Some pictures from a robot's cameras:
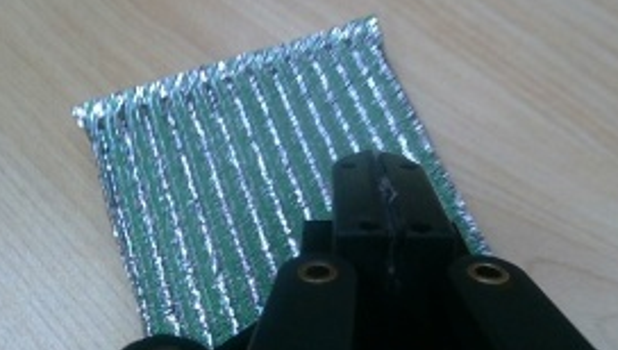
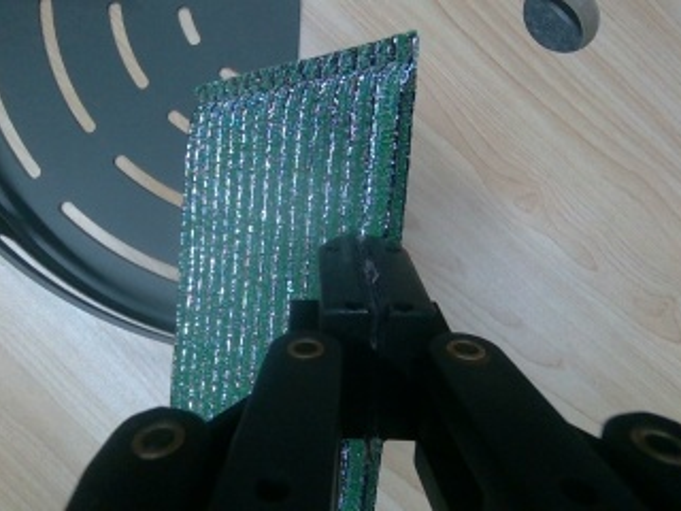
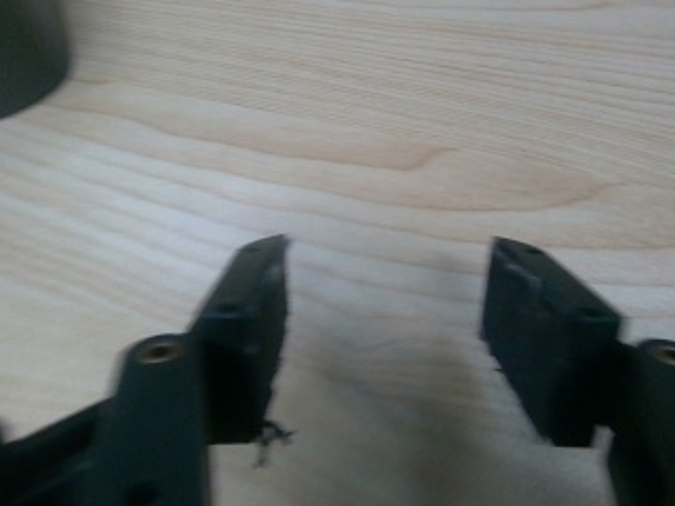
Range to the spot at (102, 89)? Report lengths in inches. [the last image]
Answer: 7.1
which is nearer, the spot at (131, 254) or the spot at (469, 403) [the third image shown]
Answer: spot at (469, 403)
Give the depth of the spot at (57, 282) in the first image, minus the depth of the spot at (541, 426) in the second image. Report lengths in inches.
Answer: 2.9
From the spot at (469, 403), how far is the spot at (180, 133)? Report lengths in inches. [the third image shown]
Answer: 5.1
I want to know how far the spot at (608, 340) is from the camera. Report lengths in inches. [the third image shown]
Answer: 2.7
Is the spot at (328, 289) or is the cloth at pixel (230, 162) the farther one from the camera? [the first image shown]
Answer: cloth at pixel (230, 162)
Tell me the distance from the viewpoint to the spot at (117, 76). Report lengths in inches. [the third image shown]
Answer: 7.2
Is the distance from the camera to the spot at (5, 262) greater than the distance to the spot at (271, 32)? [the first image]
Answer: No
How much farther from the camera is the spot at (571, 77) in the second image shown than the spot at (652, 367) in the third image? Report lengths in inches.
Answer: 9.3
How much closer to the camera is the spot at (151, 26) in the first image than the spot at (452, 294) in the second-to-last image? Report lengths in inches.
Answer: 4.2
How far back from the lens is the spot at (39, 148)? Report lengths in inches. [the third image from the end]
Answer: 5.9
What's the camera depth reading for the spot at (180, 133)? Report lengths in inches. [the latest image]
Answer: 6.5
